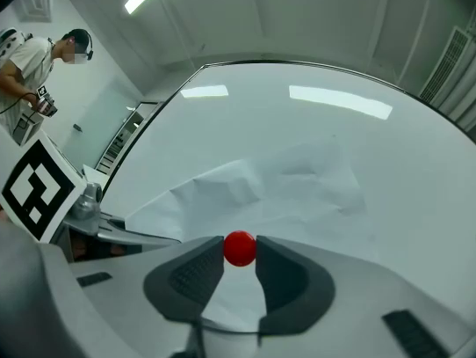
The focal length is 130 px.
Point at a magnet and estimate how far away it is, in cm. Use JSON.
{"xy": [241, 249], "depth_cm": 9.3}
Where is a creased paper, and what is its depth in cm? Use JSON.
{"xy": [292, 181], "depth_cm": 15.7}
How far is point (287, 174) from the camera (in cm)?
16.2
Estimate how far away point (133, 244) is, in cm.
9.5
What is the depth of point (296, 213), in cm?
14.0
